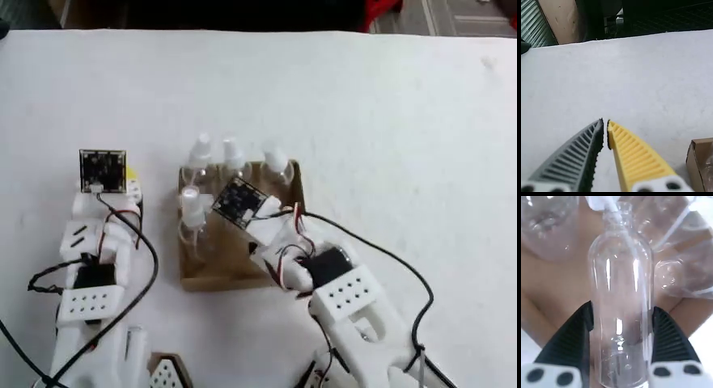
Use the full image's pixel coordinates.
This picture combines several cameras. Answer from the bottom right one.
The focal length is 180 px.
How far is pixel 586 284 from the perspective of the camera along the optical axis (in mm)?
185

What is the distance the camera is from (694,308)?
0.180m

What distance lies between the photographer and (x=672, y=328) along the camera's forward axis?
0.354ft

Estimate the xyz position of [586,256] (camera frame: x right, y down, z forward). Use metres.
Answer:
(-0.032, -0.036, 0.188)

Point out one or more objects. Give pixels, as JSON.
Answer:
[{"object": "bottle", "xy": [620, 296]}]

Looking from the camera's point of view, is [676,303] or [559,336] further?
[676,303]

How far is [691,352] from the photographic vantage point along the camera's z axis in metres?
0.088

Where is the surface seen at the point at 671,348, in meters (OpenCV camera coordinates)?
(0.028, 0.029, 0.092)

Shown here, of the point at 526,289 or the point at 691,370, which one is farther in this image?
the point at 526,289

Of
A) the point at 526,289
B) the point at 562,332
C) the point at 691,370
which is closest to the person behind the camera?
the point at 691,370

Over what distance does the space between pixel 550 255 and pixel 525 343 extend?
84 millimetres

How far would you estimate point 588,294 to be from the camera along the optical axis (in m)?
0.184

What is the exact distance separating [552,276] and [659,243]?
0.115 metres

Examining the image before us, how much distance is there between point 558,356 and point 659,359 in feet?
0.160

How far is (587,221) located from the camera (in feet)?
0.622

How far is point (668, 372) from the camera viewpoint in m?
0.076

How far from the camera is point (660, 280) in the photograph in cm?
19.8

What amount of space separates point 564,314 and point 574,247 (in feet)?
0.220
